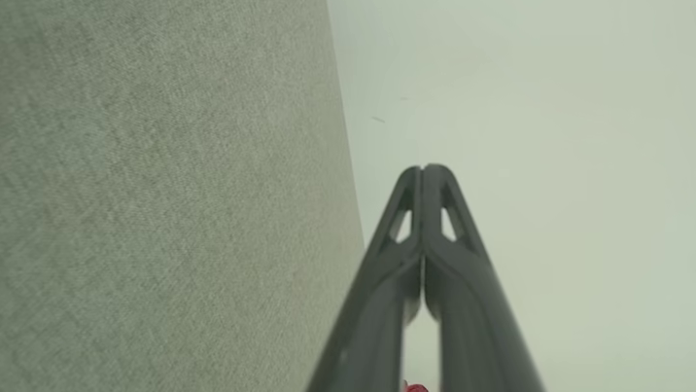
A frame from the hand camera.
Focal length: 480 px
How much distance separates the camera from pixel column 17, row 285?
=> Somewhere near 15.8 cm.
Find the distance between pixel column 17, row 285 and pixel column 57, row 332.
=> It comes to 2.4 cm.
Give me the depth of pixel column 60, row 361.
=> It's 17.6 cm away.
